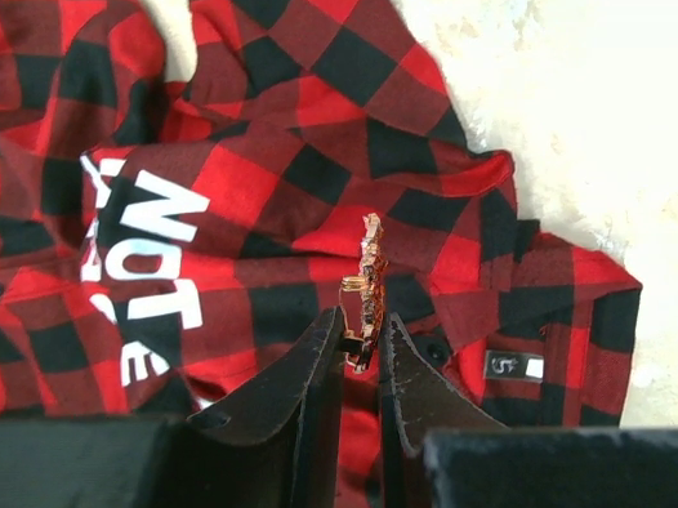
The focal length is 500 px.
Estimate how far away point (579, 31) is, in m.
0.26
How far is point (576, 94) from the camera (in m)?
0.27
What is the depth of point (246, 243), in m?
0.28
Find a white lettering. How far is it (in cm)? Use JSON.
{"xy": [150, 214], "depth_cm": 26.4}
